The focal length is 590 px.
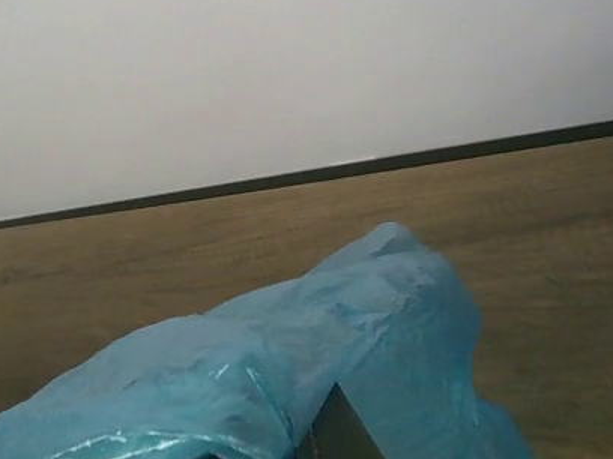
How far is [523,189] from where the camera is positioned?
0.524m

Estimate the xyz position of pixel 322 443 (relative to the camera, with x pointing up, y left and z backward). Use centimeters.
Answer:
(-2.5, -0.2, -7.0)

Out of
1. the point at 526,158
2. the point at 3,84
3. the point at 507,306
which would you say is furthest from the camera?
the point at 3,84

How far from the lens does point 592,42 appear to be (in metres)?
0.503

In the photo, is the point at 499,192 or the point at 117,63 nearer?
the point at 499,192

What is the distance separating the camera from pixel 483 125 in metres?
0.589

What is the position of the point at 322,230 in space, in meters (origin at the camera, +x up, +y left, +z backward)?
(0.000, -0.015, -0.580)

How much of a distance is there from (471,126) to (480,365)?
0.258 m

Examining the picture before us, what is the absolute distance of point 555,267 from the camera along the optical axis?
0.466 metres

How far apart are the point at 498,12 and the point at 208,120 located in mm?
314

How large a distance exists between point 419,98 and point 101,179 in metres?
0.415

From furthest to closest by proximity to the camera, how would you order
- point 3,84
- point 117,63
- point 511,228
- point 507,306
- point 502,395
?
point 3,84
point 117,63
point 511,228
point 507,306
point 502,395

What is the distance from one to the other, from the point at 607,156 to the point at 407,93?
7.28 inches

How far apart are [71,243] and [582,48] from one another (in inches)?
23.64

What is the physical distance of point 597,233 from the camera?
1.543 ft

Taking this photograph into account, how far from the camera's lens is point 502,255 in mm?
489

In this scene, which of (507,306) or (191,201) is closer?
(507,306)

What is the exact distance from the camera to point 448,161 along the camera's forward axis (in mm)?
602

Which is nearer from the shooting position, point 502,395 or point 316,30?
point 502,395

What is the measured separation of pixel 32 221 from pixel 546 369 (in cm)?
68.2

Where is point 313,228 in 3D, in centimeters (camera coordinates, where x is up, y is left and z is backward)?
(0.2, -0.6, -58.6)

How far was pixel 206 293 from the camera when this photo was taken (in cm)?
58.2

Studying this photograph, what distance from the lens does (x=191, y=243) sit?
639 millimetres
